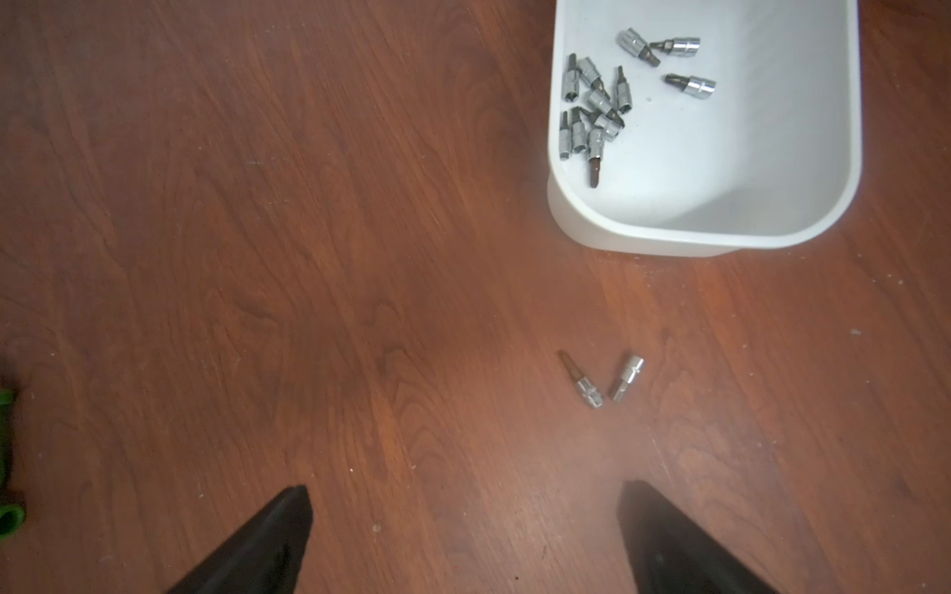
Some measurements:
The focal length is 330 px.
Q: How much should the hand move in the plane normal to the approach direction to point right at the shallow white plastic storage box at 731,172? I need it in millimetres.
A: Move the gripper 194 millimetres right and 58 millimetres up.
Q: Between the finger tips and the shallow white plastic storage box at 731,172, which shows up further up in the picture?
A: In the picture, the shallow white plastic storage box at 731,172 appears further up.
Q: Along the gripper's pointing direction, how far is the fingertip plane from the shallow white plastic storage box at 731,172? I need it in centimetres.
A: Roughly 19.9 centimetres.
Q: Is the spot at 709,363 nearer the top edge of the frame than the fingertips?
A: Yes.
